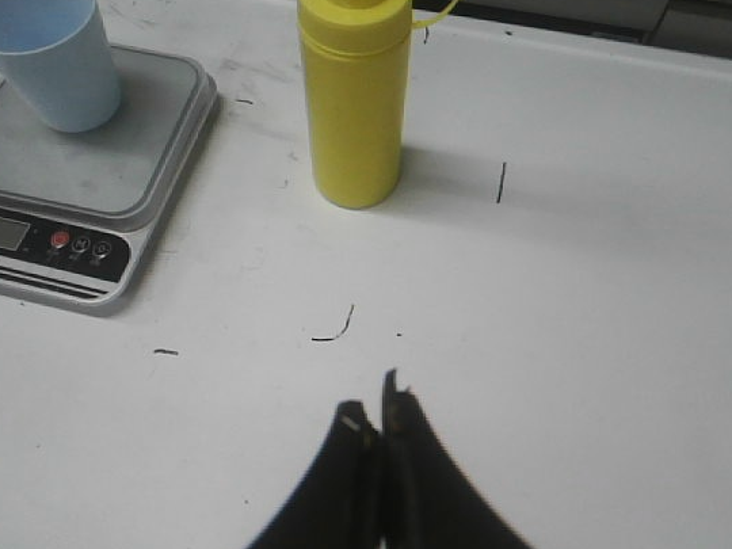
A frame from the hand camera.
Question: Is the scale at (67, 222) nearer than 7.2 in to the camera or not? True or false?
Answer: false

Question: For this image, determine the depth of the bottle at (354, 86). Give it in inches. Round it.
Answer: roughly 14 in

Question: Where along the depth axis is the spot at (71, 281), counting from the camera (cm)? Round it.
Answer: roughly 42 cm

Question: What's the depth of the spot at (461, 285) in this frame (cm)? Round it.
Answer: roughly 45 cm

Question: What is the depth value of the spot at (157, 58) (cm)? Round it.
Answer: roughly 49 cm

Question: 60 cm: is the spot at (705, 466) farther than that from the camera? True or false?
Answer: false

